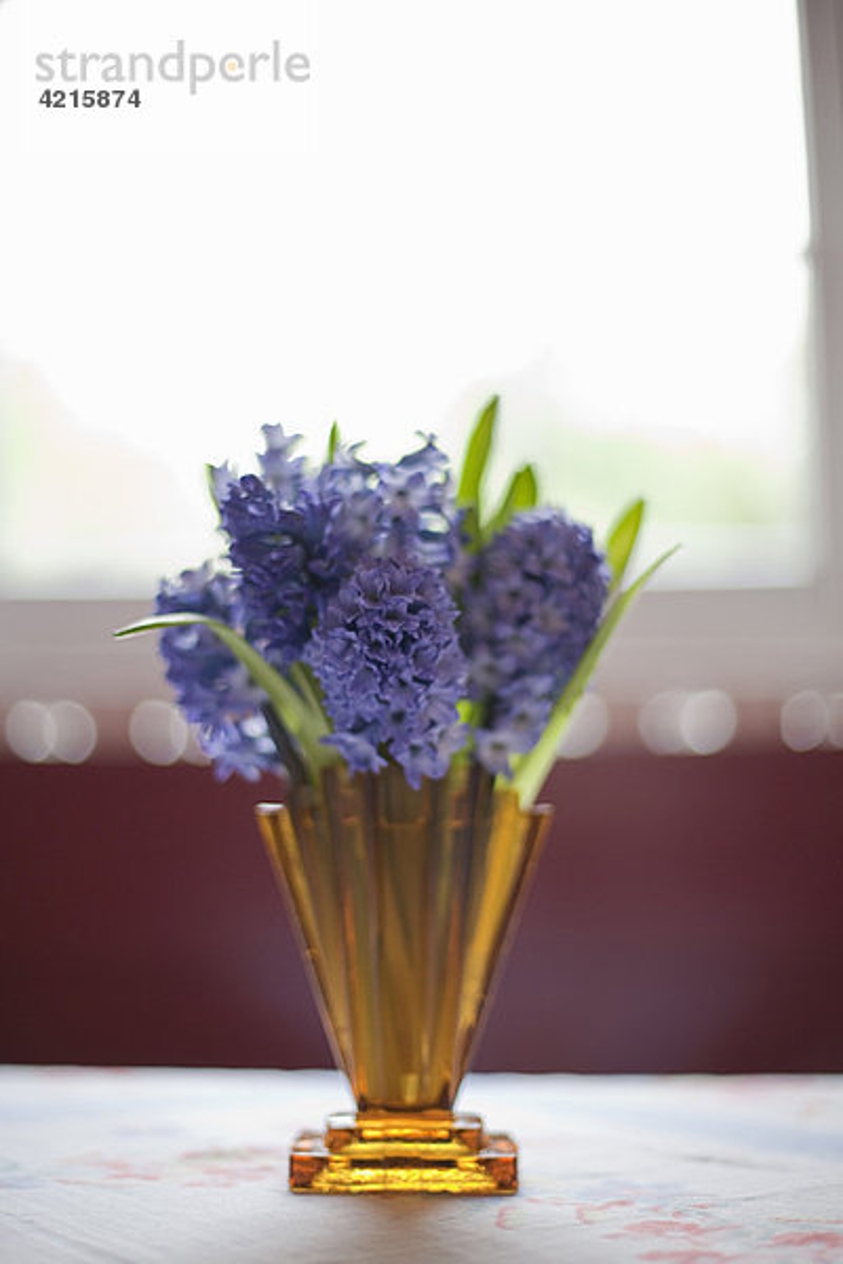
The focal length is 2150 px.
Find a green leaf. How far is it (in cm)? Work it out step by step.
Location: (574, 689)
Edge pixels: (519, 797), (677, 544)
Size in the image = √((677 − 519)² + (797 − 544)²) = 298 px
Actual size ≈ 14.3 cm
Depth = focal length × actual size / size in the image = 2150 × 14.3 / 298 = 103.2 cm
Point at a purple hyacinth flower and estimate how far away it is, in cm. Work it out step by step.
Location: (390, 668)
Edge pixels: (380, 559), (412, 784)
Size in the image = √((412 − 380)² + (784 − 559)²) = 227 px
Actual size ≈ 10.1 cm
Depth = focal length × actual size / size in the image = 2150 × 10.1 / 227 = 95.7 cm
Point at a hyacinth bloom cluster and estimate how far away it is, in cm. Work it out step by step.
Location: (388, 616)
Edge pixels: (123, 633), (633, 595)
Size in the image = √((633 − 123)² + (633 − 595)²) = 511 px
Actual size ≈ 23.7 cm
Depth = focal length × actual size / size in the image = 2150 × 23.7 / 511 = 99.7 cm
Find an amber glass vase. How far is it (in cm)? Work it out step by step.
Location: (405, 968)
Edge pixels: (397, 769), (405, 1187)
Size in the image = √((405 − 397)² + (1187 − 769)²) = 418 px
Actual size ≈ 19.4 cm
Depth = focal length × actual size / size in the image = 2150 × 19.4 / 418 = 99.8 cm
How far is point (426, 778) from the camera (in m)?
1.01
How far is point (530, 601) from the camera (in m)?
1.00
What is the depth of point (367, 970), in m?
1.00
